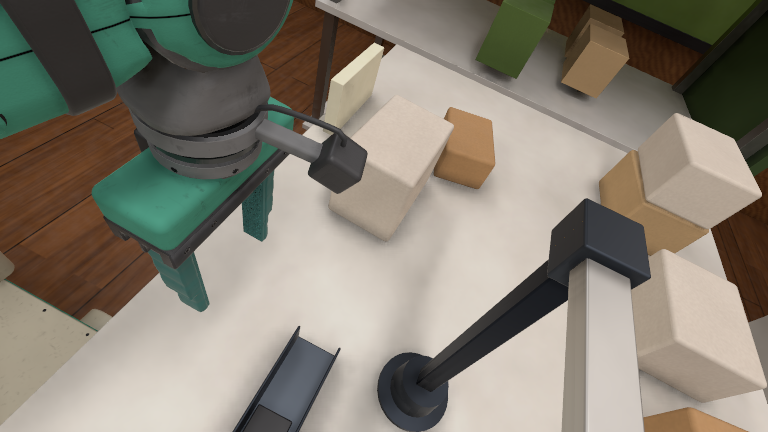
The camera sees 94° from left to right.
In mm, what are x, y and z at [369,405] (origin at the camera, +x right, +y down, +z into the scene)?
(-21, 273, 518)

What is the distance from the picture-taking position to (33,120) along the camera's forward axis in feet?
0.38

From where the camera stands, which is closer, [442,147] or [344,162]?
[344,162]

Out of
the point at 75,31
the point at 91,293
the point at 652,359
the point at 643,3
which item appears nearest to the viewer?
the point at 75,31

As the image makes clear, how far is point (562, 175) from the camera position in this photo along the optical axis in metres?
1.01

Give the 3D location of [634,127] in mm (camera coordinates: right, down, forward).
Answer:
(1073, -379, 1537)

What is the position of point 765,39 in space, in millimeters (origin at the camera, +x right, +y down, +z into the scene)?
(1643, -760, 1545)

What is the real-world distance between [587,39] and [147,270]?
6.331 feet

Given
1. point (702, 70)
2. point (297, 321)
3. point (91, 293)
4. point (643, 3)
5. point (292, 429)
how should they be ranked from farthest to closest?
point (643, 3), point (702, 70), point (91, 293), point (297, 321), point (292, 429)

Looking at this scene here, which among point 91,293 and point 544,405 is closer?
point 544,405

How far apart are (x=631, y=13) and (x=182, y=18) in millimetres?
2911

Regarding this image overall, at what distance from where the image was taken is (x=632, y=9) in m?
2.22

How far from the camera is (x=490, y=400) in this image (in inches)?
22.33

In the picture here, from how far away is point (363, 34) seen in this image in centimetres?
300.4

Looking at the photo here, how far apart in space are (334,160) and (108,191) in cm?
12.0

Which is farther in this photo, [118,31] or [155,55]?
[155,55]

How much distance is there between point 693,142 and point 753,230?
287.4 cm

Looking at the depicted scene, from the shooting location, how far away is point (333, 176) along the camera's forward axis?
200 millimetres

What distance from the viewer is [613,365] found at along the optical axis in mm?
179

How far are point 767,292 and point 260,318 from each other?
314.9cm

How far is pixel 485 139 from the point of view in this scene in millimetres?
855

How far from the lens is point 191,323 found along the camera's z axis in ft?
1.72

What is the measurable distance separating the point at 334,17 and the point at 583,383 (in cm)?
171.8
